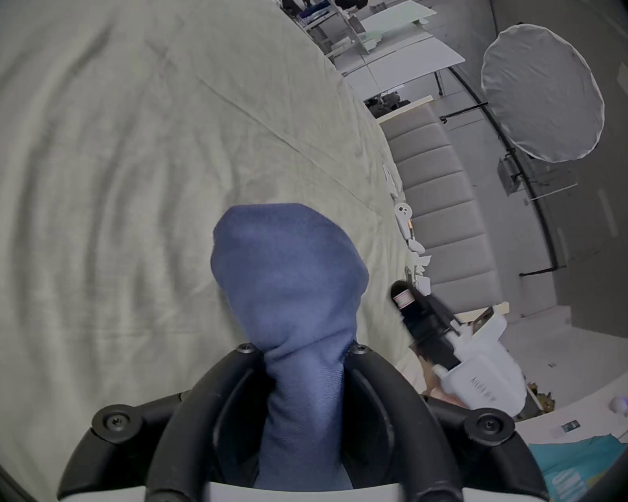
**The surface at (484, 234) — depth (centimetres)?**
Approximately 82.9 centimetres.

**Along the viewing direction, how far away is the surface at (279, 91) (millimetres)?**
Approximately 288 millimetres.

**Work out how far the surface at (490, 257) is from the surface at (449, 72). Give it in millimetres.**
Approximately 10148 millimetres.

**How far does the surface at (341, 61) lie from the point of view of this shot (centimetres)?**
Approximately 293.1 centimetres.

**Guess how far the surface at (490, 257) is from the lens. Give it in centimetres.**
Approximately 80.6 centimetres.

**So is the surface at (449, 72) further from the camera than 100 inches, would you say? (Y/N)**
Y.

